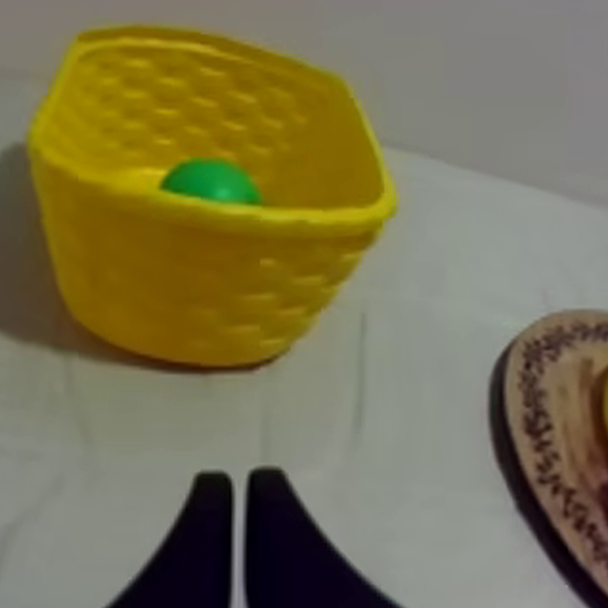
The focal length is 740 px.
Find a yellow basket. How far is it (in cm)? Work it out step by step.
Pixel: (201, 289)
Endpoints: (28, 144), (362, 255)
Size in the image = √((362 − 28)² + (255 − 144)²) = 352 px
True size ≈ 17.3 cm
Distance from the camera = focal length × true size / size in the image = 740 × 17.3 / 352 = 36.4 cm
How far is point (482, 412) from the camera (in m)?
0.445
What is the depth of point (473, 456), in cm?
41.4
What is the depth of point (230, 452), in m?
0.374
